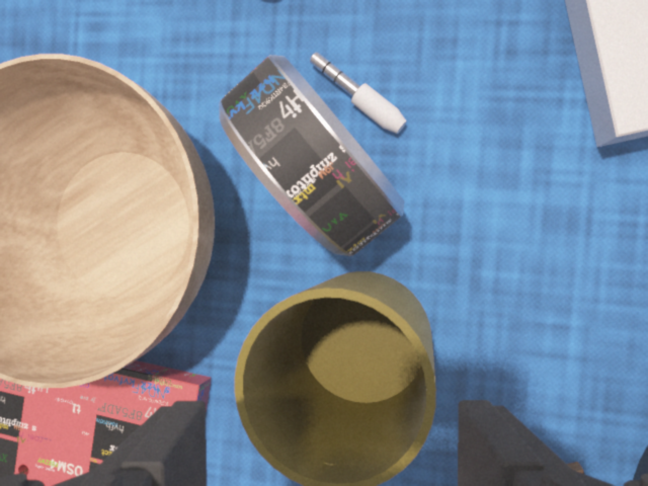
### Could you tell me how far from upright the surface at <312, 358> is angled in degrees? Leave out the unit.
89

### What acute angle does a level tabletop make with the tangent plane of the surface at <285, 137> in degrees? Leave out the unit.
1

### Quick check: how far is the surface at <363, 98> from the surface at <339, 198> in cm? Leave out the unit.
8.3

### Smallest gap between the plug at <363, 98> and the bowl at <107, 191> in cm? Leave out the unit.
7.1

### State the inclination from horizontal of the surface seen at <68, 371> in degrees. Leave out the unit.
80

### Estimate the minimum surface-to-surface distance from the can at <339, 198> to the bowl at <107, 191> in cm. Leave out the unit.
1.8

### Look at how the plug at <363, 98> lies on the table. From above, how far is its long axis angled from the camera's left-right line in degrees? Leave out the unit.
40

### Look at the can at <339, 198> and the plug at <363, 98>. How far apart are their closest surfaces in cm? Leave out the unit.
1.2

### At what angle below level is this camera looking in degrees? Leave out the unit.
79

